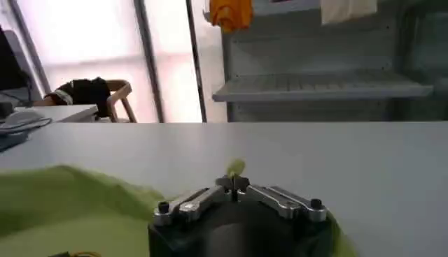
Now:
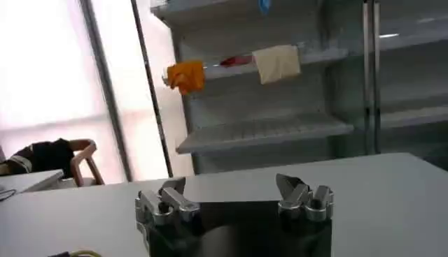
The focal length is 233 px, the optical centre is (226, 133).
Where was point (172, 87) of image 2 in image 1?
[214, 24]
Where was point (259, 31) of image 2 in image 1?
out of view
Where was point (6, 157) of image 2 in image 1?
[51, 91]
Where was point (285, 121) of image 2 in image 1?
[339, 76]
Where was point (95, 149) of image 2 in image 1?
[130, 90]
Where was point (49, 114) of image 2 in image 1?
[88, 51]
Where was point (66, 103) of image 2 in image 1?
[104, 40]
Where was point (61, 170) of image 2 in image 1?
[95, 105]
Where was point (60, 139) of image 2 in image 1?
[98, 78]
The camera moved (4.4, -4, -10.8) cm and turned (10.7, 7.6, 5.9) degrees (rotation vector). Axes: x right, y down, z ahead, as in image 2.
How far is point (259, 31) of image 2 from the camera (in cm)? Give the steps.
Match in image 1: out of view, so can't triangulate
Estimated depth: about 144.1 cm
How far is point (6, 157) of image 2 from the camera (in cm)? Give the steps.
Match in image 1: (51, 91)
Lens distortion: small
Without the rotation = (51, 91) rotated by (-10.7, -7.6, -5.9) degrees = (-2, 154)
Shift in x = -2 - 6 = -8 px, too small to triangulate
Estimated depth: about 214.2 cm
